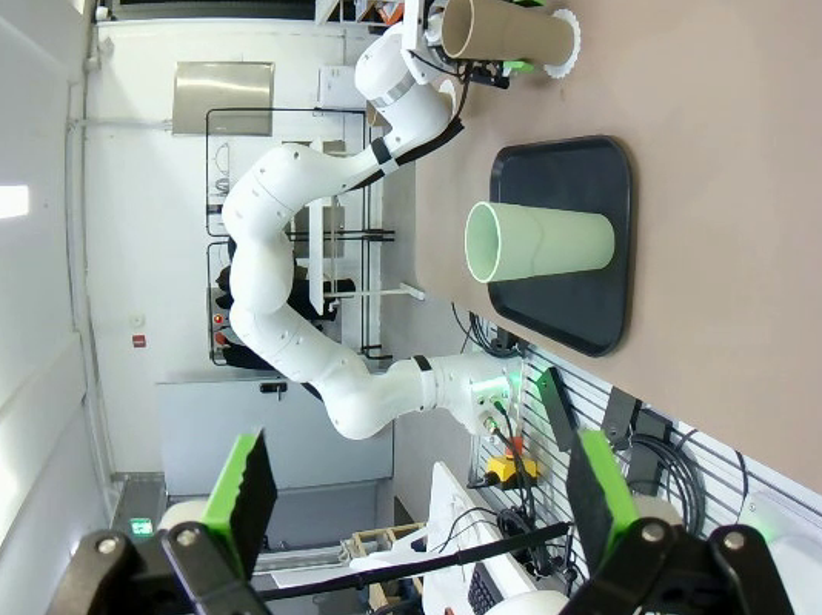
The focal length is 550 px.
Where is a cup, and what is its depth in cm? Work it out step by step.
Position in the image: (514, 240)
Opposite edges: (540, 208), (540, 274)
Size in the image = 274 - 208 = 66 px
Physical size ~ 7.2 cm
Depth = focal length * physical size / size in the image = 550 * 7.2 / 66 = 60.0 cm
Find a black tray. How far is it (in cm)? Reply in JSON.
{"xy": [579, 174], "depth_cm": 66.0}
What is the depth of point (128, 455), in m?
4.429
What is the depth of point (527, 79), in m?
0.766
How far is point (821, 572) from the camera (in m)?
0.392
